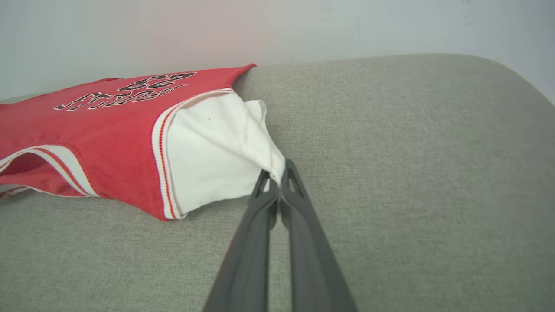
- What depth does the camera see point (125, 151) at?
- About 6.3 inches.
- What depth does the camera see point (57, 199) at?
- About 7.8 inches.
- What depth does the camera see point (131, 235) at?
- About 6.6 inches.
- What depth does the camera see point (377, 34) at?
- About 16.9 inches.
